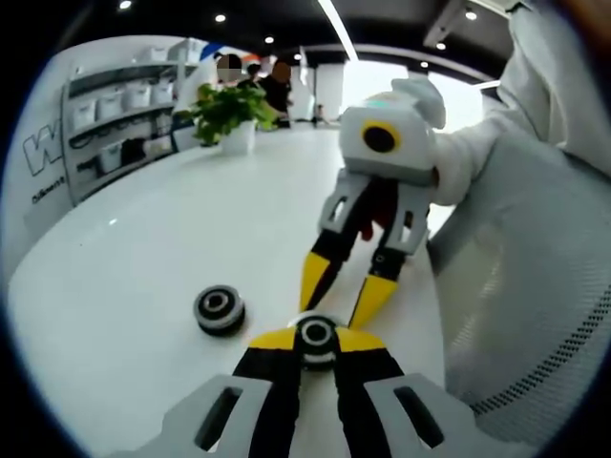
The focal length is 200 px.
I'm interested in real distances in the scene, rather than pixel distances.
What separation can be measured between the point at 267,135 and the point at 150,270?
4.208ft

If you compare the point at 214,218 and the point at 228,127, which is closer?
the point at 214,218

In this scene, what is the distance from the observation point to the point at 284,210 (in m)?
0.30

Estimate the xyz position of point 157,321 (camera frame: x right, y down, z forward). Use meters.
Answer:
(-0.139, 0.078, 0.130)

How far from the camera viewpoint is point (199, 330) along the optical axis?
5.17 inches

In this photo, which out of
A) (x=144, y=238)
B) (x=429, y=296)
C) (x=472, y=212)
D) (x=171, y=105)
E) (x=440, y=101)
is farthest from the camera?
(x=171, y=105)

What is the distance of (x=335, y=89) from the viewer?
4.02m

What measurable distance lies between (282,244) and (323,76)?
17.791 ft

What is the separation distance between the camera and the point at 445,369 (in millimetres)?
101

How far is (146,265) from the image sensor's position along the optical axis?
7.36 inches

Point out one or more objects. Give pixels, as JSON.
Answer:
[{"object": "matching white cuff", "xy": [472, 161]}]

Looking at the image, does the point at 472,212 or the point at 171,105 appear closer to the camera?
the point at 472,212

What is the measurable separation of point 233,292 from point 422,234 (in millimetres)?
149

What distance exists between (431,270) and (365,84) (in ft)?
16.93

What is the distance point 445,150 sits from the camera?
16.8cm

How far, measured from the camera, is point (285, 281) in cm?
18.3

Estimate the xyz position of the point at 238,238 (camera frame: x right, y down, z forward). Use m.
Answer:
(-0.092, 0.005, 0.241)

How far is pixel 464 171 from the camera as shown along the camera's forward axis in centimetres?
17.3
